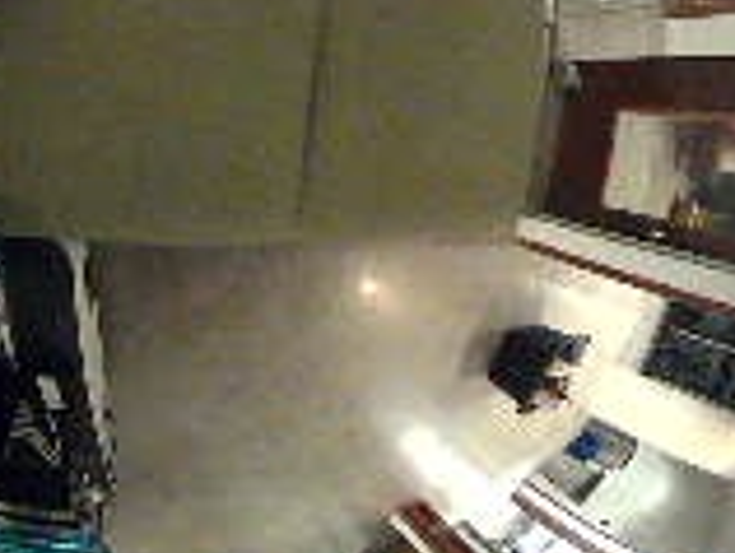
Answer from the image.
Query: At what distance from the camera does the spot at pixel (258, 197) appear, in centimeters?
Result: around 43 centimeters
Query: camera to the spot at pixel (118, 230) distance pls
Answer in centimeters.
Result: around 35 centimeters
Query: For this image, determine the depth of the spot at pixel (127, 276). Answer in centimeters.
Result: around 79 centimeters
